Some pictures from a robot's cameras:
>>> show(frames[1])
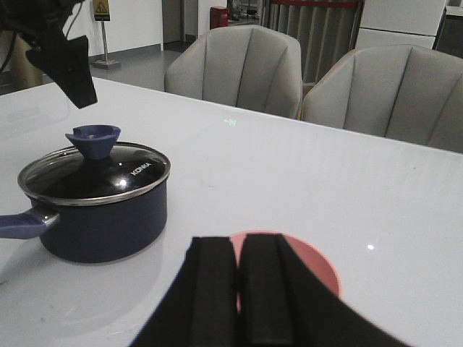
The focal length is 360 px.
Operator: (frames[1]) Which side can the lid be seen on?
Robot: left
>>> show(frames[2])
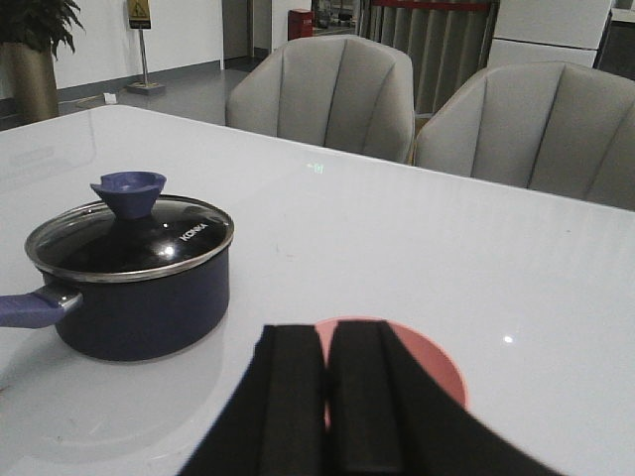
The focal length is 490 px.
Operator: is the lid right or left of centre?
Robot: left
